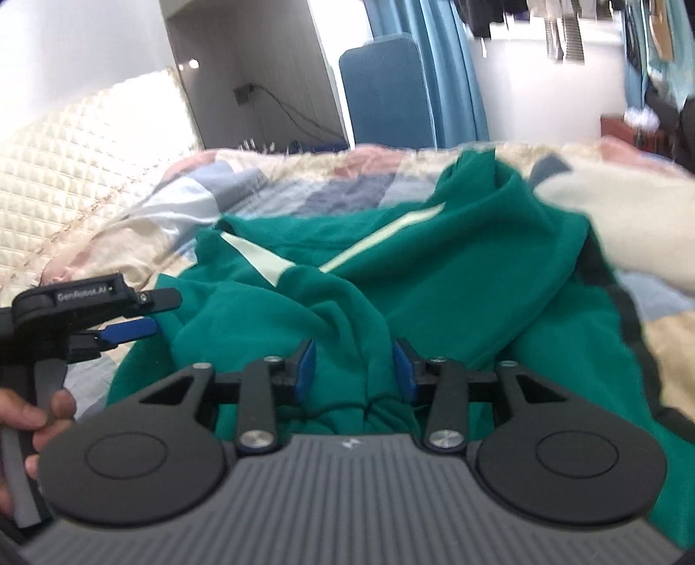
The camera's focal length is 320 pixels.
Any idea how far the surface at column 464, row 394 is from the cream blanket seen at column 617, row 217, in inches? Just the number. 13.9
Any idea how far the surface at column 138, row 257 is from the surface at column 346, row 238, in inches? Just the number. 16.5
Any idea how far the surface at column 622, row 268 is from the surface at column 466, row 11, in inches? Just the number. 47.1
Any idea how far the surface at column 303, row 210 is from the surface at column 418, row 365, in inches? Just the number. 21.7
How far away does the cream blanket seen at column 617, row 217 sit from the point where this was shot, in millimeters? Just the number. 271
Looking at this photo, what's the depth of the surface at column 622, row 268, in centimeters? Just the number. 24.0
